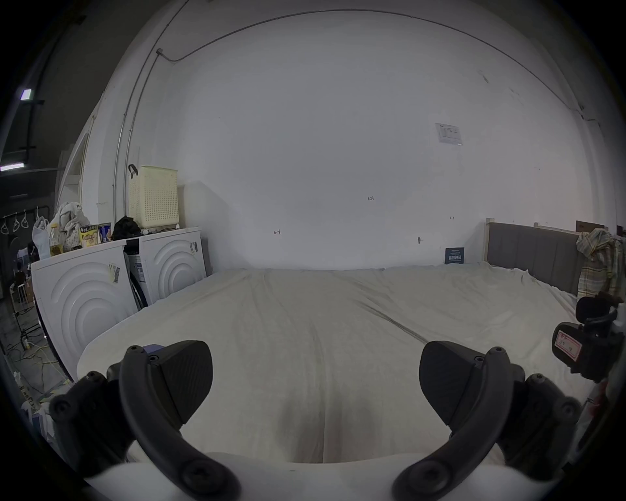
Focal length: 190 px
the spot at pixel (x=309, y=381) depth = 33.7 cm
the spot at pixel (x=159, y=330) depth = 47.0 cm
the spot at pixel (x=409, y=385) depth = 29.2 cm
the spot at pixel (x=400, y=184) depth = 109.5 cm
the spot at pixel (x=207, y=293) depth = 82.1 cm
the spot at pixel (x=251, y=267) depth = 135.1 cm
